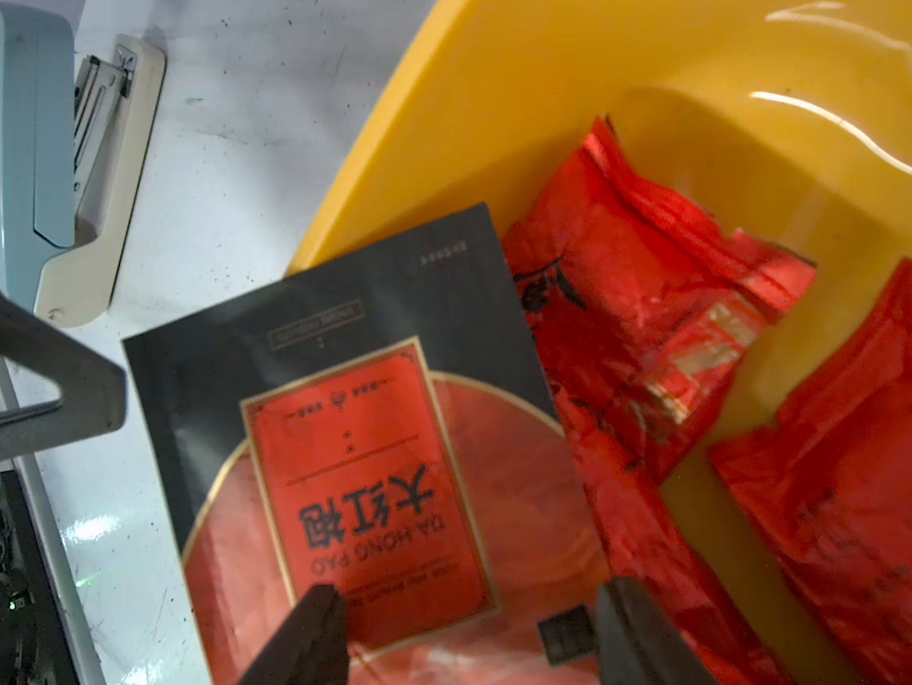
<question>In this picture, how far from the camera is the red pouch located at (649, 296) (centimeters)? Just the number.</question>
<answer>10.7</answer>
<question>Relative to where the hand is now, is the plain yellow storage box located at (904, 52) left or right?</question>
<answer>right</answer>
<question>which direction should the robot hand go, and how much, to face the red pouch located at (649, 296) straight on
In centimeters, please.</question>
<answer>right: 3.6; up: 4.3</answer>
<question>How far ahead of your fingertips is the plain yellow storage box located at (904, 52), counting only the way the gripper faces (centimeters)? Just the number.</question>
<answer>3.8</answer>
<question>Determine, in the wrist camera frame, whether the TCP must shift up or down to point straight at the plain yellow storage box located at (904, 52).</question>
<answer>up</answer>
